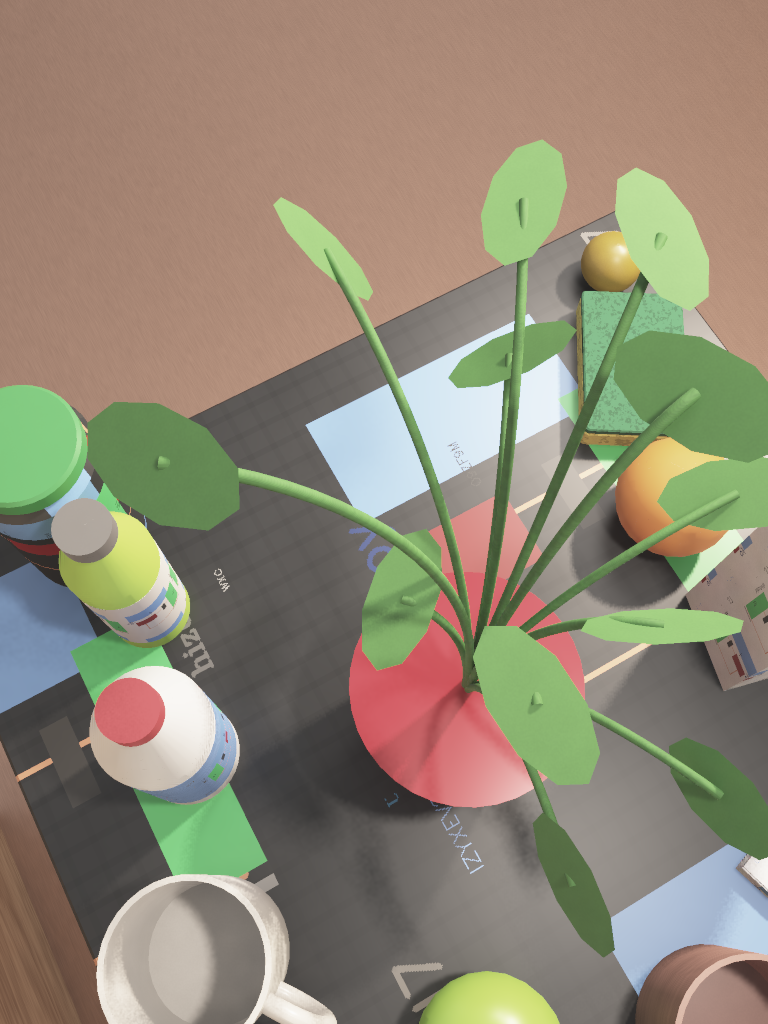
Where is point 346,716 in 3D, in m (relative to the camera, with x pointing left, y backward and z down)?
(0.023, -0.634, 0.127)

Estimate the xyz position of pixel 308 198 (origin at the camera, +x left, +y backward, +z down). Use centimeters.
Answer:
(13.0, -175.8, -54.0)

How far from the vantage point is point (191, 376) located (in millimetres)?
1641

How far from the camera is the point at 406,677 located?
20.93 inches

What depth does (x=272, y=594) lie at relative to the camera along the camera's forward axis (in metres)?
0.66

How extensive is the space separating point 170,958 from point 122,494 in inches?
15.85

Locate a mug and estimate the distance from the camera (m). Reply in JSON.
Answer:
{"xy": [200, 957], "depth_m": 0.583}

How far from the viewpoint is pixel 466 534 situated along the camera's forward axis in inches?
26.58

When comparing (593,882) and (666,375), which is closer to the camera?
(666,375)

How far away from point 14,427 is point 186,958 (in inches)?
12.34

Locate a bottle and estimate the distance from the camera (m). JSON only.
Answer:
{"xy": [119, 573], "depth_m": 0.530}

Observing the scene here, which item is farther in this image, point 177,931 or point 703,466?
point 177,931

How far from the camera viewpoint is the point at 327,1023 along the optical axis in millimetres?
505

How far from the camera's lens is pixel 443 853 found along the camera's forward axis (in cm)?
60.7

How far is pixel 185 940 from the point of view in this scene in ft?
1.92

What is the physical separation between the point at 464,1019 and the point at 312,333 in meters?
1.29

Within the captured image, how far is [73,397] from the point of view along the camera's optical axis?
1.63 metres

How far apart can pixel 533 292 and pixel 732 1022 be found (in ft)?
1.58

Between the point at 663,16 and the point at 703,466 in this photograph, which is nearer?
the point at 703,466
